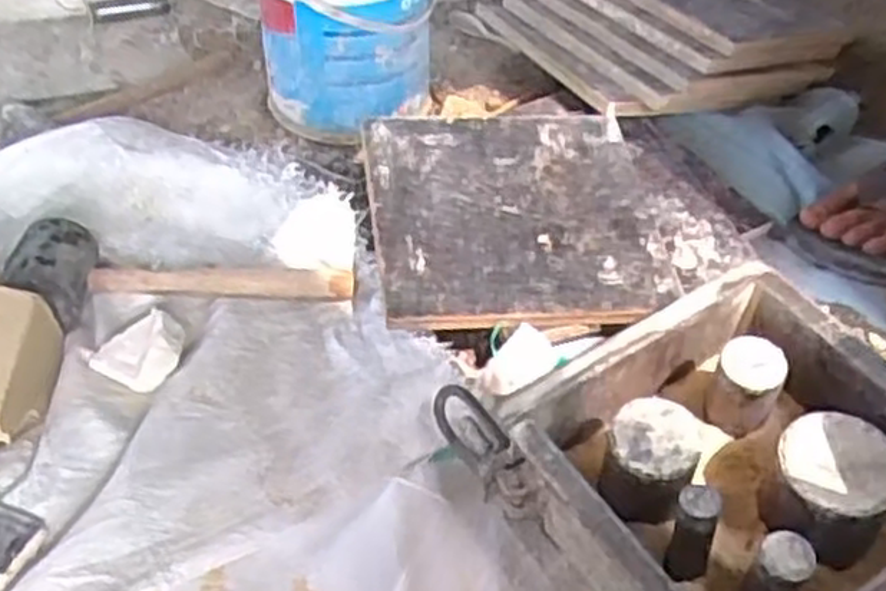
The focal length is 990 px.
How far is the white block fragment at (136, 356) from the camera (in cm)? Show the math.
Opposite edges: (111, 380), (180, 324)
True size ≈ 7.1 cm
Size in the image = √((180 - 111)² + (380 - 324)²) = 89 px
Distance = focal length × true size / size in the image = 990 × 7.1 / 89 = 79.0 cm
